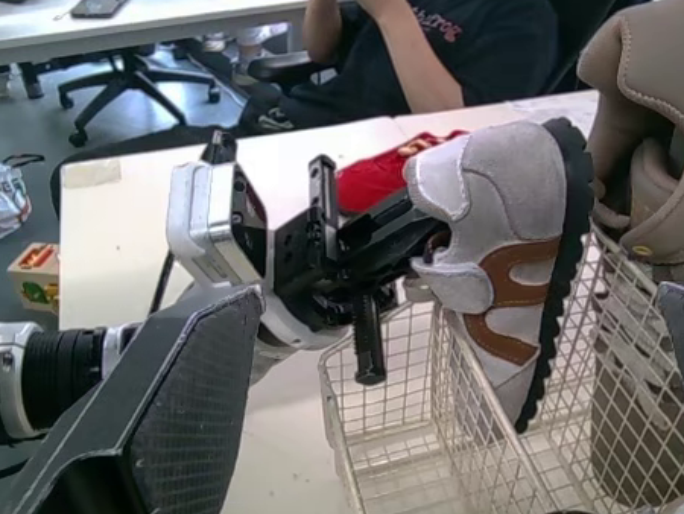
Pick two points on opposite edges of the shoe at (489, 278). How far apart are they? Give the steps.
Real size ~ 6.0 cm
Edge pixels: (427, 284), (576, 272)
Apparent size = sqrt((576 - 427)**2 + (284 - 272)**2) = 149 px
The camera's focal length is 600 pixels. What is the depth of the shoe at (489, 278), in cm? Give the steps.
Distance from the camera = focal length * real size / apparent size = 600 * 6.0 / 149 = 24.2 cm
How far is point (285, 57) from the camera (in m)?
1.201
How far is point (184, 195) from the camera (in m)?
0.245
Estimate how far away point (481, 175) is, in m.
0.217
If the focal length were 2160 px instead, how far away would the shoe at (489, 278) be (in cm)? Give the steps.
Distance from the camera = focal length * real size / apparent size = 2160 * 6.0 / 149 = 87.0 cm
